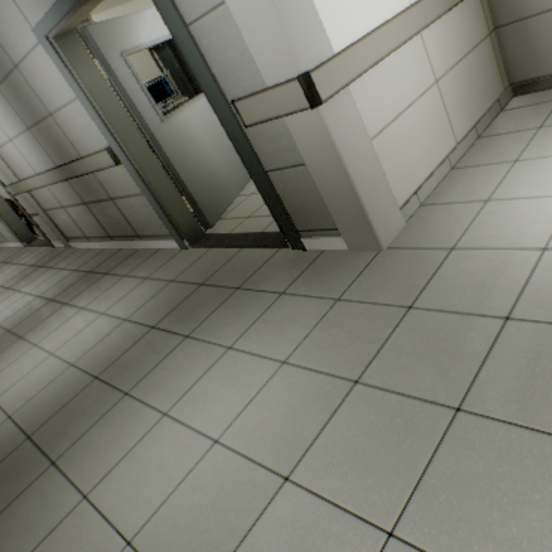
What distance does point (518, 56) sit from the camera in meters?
3.79

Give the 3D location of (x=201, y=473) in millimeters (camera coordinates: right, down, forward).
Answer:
(-307, 849, 2160)

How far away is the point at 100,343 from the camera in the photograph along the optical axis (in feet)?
12.9

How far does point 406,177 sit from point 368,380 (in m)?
1.58

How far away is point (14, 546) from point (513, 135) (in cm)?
389

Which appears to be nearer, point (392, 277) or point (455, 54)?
point (392, 277)

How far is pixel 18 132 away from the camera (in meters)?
5.86

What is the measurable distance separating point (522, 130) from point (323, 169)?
1.72 meters

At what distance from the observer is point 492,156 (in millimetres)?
3270

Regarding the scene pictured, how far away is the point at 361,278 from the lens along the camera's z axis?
9.19ft

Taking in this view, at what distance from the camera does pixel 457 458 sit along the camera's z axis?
1.58 m

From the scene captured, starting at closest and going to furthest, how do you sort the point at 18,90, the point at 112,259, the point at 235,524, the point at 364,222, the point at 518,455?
the point at 518,455
the point at 235,524
the point at 364,222
the point at 18,90
the point at 112,259

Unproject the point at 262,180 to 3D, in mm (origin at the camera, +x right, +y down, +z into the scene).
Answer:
(-73, -664, 3286)

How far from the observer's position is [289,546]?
1.65 metres

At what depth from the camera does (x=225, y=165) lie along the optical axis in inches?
212

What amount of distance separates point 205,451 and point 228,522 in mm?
438

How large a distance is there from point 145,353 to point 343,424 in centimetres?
182

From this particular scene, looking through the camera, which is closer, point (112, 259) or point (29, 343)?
point (29, 343)

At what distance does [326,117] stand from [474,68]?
1850mm

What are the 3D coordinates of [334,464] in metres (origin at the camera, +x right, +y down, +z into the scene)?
(0.23, 0.71, 1.83)

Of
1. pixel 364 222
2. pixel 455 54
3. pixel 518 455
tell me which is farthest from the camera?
pixel 455 54

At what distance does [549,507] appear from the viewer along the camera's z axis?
1309 millimetres

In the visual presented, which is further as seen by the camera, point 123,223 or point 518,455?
point 123,223
